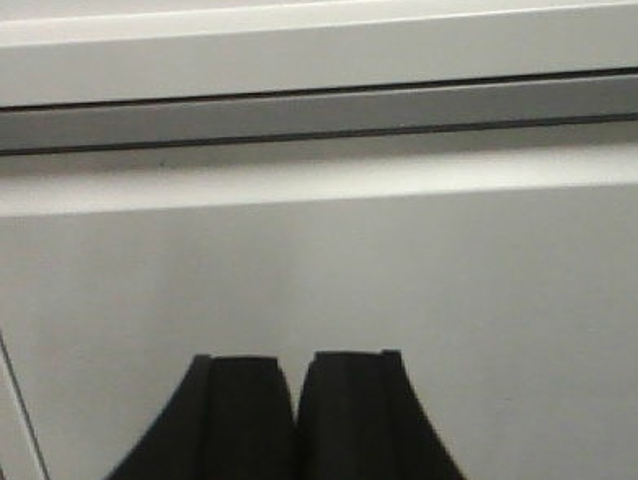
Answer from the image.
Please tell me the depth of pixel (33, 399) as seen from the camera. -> Estimated at 0.359 m.
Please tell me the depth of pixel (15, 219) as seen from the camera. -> Estimated at 0.309 m.
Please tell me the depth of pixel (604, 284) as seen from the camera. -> Estimated at 0.325 m.
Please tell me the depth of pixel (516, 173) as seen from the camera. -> Estimated at 0.300 m.
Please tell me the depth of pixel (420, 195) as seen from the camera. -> Estimated at 0.302 m.
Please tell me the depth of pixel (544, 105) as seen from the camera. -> Estimated at 0.283 m.
